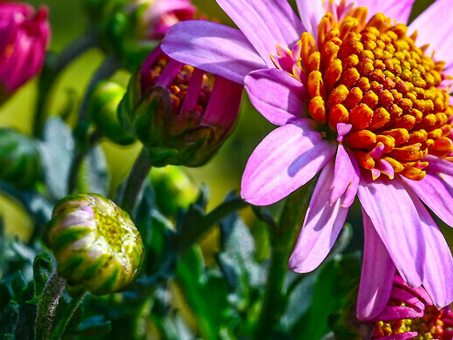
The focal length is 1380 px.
Looking at this photo, what's the depth of the chrysanthemum flower at [363, 110] (centimetres)?
Answer:
14.2cm
Is the flower bud at [406, 339] less than 6cm away from where the picture was taken? Reply YES or NO.
Answer:
NO
Say the depth of the green stem at [279, 270]. (Unit: centimetres)
Answer:
14.5cm
Find the depth of the flower disc florets at [379, 92]. (Unit: centimetres)
Answer:
14.6cm
Give me the range from the camera to pixel [389, 240]. (Unit: centimetres)
Answer:
13.0cm
Pixel [28, 59] farther than pixel [341, 335] by (centimetres)?
Answer:
2.5cm
